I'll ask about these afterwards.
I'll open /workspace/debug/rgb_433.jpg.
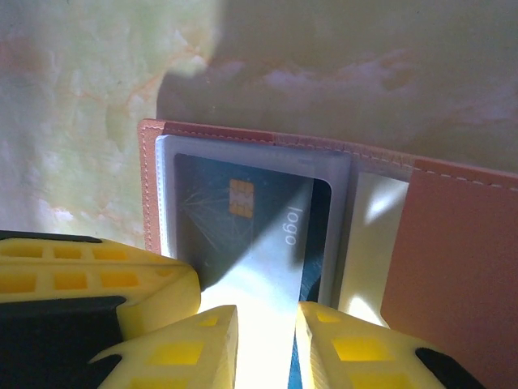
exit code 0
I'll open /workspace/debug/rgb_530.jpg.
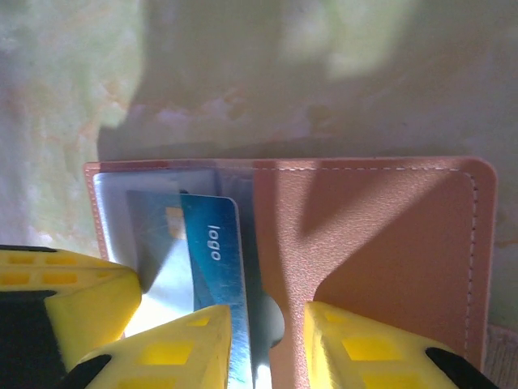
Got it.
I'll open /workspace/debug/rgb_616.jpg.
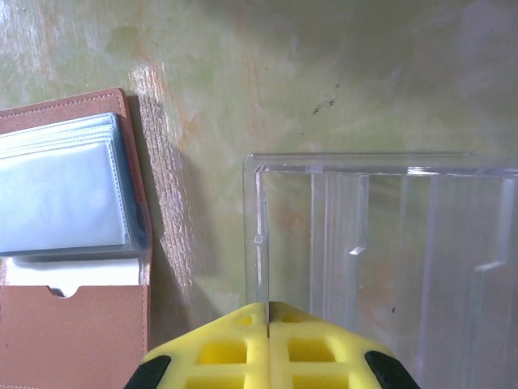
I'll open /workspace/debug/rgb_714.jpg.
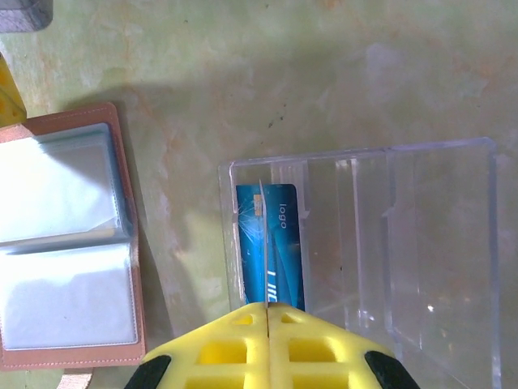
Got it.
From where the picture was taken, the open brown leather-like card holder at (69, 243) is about 19.1 cm away.
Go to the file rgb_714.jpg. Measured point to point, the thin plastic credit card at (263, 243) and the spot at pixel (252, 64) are 10.2 cm apart.
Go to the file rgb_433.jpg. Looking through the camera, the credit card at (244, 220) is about 9.5 cm away.
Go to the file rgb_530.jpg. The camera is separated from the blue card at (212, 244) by 10.2 cm.
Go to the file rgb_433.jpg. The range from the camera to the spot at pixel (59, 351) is 6.7 cm.
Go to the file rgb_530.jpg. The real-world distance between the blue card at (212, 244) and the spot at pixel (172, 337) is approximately 3.5 cm.
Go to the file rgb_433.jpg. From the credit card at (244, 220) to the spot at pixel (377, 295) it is 4.3 cm.
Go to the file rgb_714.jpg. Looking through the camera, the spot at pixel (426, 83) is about 16.8 cm away.
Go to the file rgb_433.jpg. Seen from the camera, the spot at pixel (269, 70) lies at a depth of 9.6 cm.
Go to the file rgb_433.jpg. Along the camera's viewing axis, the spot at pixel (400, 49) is 7.7 cm out.
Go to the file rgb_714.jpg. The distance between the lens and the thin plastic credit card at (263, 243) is 15.7 cm.
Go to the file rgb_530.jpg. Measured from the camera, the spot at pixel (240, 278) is 9.9 cm away.
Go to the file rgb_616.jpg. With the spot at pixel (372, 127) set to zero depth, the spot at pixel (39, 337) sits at 4.2 cm.
